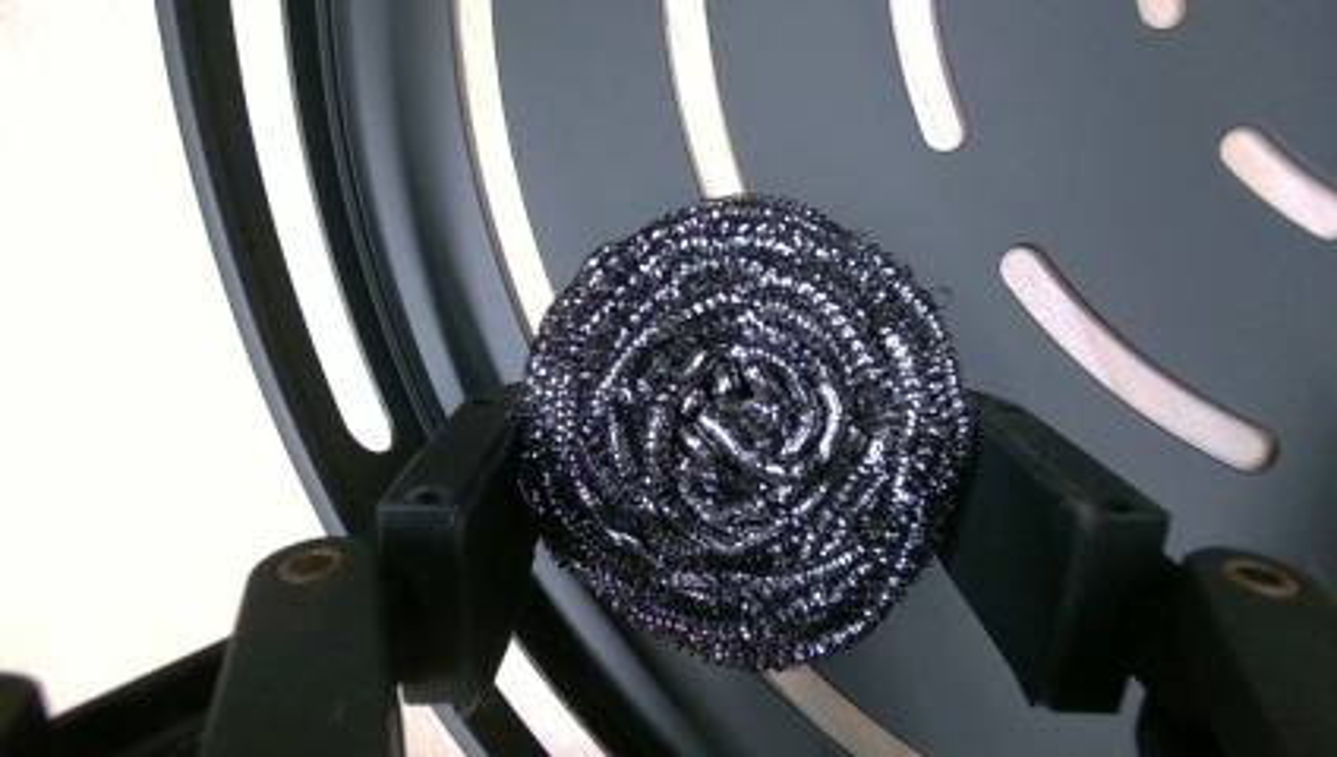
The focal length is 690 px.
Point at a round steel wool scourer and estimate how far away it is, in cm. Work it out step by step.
Pixel: (748, 427)
Opposite edges: (543, 327), (941, 526)
Apparent span = sqrt((941 - 543)^2 + (526 - 327)^2) = 445 px
True span: about 4.9 cm
Depth = focal length * true span / apparent span = 690 * 4.9 / 445 = 7.6 cm
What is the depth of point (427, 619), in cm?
6.5
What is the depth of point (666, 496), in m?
0.072
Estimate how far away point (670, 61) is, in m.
0.125
